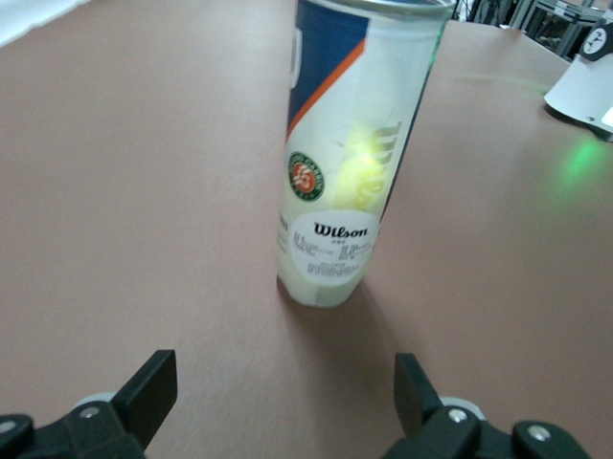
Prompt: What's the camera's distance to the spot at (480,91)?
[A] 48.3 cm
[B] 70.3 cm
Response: [B] 70.3 cm

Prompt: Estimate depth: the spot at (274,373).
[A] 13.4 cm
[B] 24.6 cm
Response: [B] 24.6 cm

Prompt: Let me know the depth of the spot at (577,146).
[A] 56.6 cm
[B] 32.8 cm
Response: [A] 56.6 cm

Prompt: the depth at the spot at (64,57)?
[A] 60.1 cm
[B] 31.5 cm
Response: [A] 60.1 cm

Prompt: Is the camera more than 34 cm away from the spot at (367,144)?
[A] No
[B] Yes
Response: [A] No

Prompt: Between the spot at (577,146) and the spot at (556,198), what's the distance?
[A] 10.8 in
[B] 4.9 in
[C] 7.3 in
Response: [C] 7.3 in

